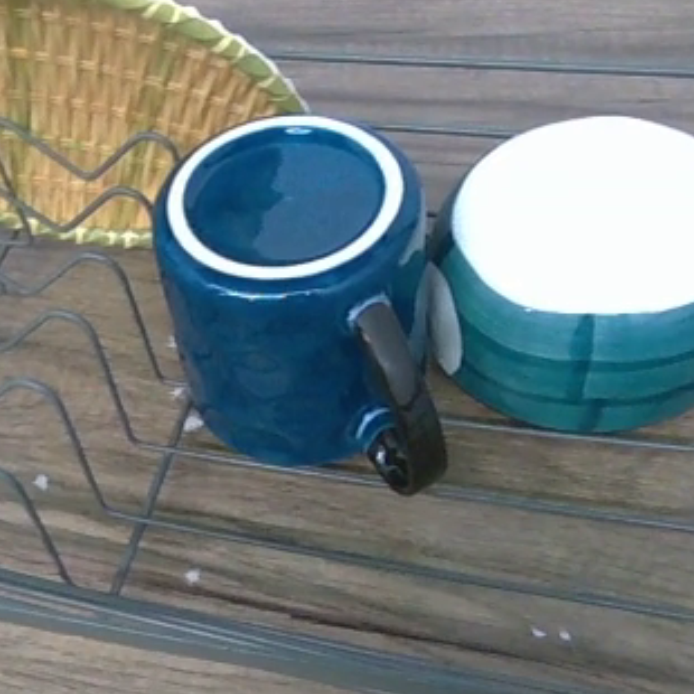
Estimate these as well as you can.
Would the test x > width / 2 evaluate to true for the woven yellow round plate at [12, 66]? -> No
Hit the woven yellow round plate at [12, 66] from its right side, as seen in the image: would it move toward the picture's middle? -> No
